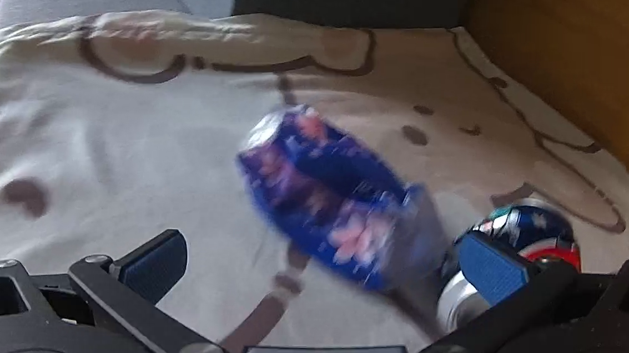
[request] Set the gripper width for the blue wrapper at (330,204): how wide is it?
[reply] 6.6 centimetres
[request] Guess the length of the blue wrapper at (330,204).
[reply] 13.2 centimetres
